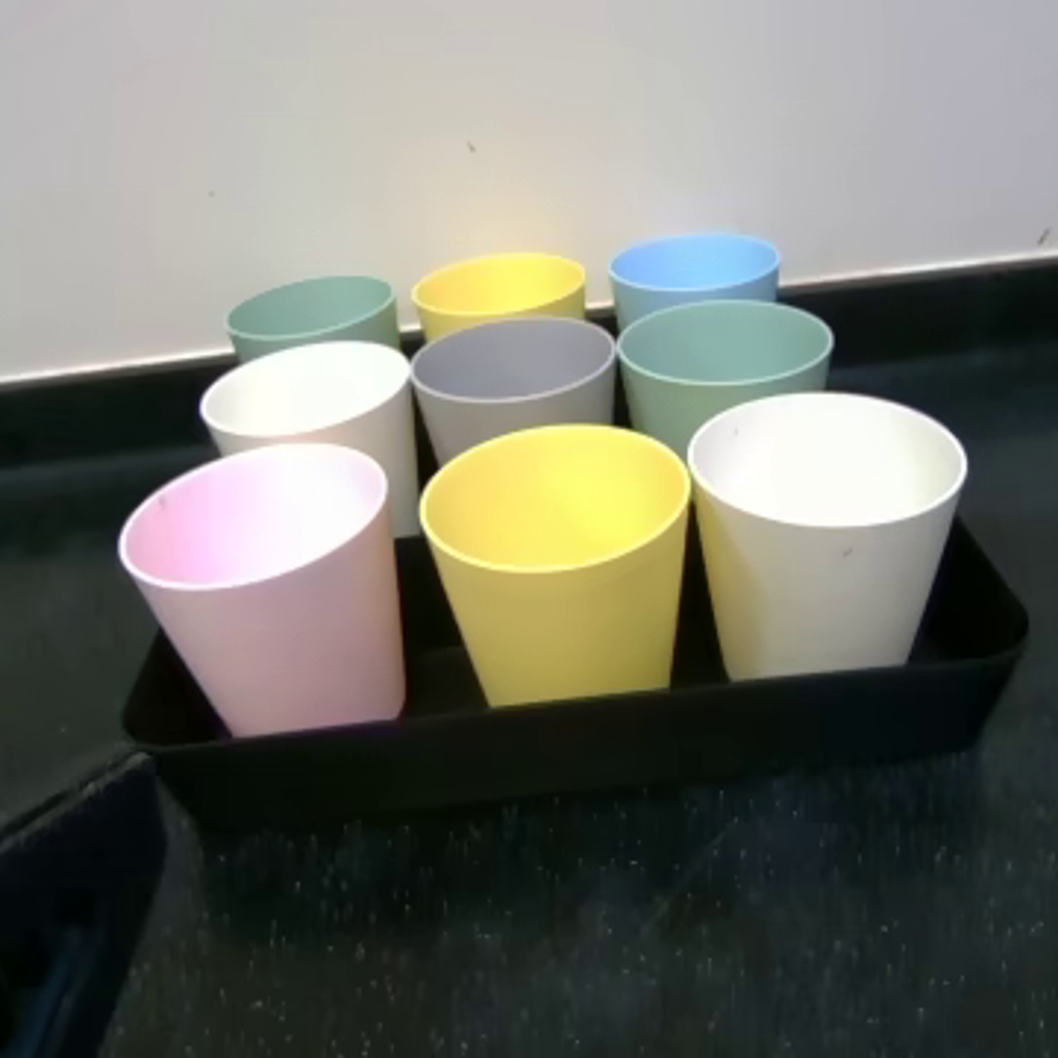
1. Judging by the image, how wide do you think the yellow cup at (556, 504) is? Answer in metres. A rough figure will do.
Approx. 0.06 m.
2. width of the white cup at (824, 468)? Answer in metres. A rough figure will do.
Approx. 0.07 m.
